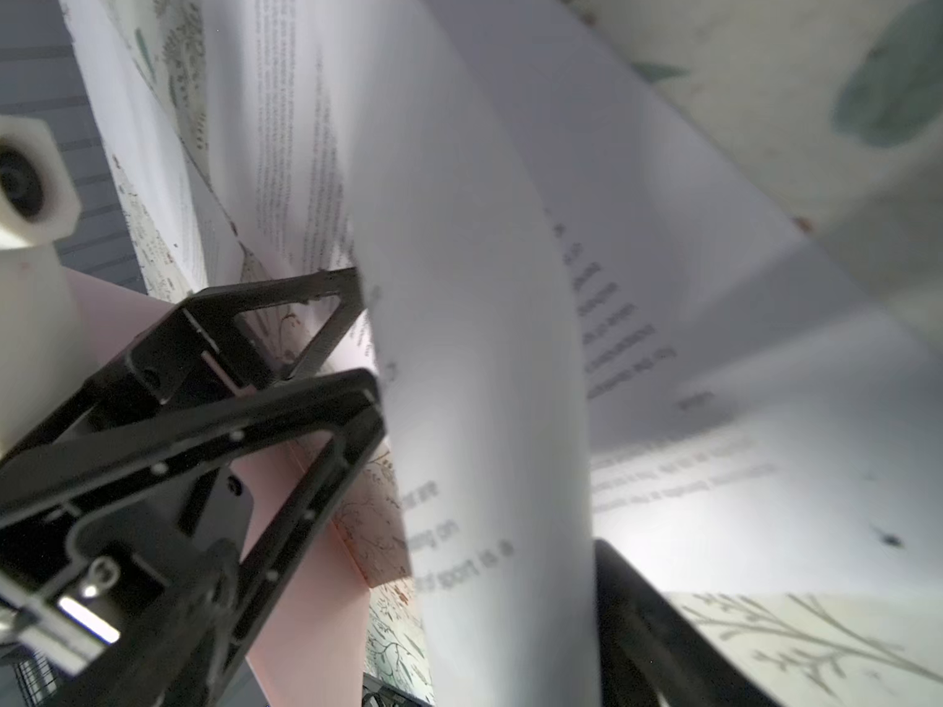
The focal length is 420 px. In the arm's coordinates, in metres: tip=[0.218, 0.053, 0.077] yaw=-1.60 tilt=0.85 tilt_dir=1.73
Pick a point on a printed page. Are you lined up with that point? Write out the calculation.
Printed page: pixel (802, 461)
Where the gripper would land if lowered straight down: (567, 407)
Error right in the image ~ 0.051 m
Error up in the image ~ 0.022 m, after correcting for the viewing angle (in raw pixels, the point is below the landing spot)
Image right, in the arm's axes = (cos(yaw), sin(yaw)) = (cos(-1.60), sin(-1.60)) = (-0.029, -1.000)
Image up, in the arm's axes = (-sin(yaw), cos(yaw)) = (1.000, -0.029)
Move = error right * image right + error up * image up = 0.051 * (-0.029, -1.000) + 0.022 * (1.000, -0.029) = (0.021, -0.052) m
New position = tip + move = (0.218, 0.053) + (0.021, -0.052) = (0.239, 0.001) m
Length of the move = sqrt(0.021**2 + (-0.052)**2) = 0.056 m
Lined up (within 0.02 m)? 0.056 >= 0.02, so no
